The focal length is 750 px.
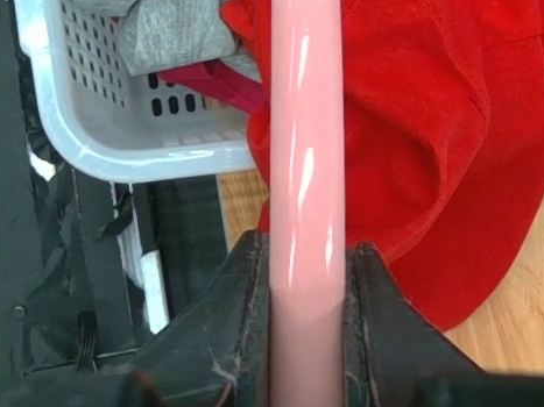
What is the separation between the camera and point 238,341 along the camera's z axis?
9.4cm

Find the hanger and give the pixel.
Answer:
(304,72)

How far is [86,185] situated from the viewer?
415mm

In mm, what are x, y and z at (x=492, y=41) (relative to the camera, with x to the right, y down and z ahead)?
(96, -71, 320)

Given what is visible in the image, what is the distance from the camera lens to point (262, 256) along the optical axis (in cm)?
13.0

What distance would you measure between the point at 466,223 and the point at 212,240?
143 mm

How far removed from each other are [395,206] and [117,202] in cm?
18.0

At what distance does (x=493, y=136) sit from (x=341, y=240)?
0.806 feet

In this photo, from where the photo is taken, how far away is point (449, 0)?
310 millimetres

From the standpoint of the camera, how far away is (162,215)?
43.0 centimetres

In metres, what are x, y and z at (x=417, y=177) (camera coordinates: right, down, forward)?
(0.059, -0.011, 0.301)

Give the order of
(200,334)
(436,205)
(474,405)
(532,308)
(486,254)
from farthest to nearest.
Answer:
1. (532,308)
2. (486,254)
3. (436,205)
4. (200,334)
5. (474,405)

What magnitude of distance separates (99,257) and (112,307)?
0.028 meters

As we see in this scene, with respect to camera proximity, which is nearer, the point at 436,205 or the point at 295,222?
the point at 295,222

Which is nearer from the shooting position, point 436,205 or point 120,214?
point 436,205

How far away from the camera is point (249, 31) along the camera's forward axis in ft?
1.136

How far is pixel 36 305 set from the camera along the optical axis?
0.403m

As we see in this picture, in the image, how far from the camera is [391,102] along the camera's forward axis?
0.969 ft
